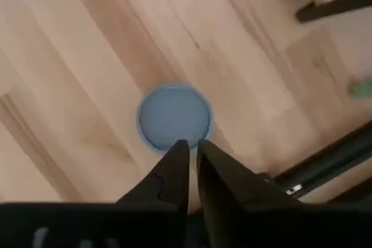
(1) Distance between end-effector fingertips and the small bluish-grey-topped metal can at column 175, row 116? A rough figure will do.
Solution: 15 centimetres.
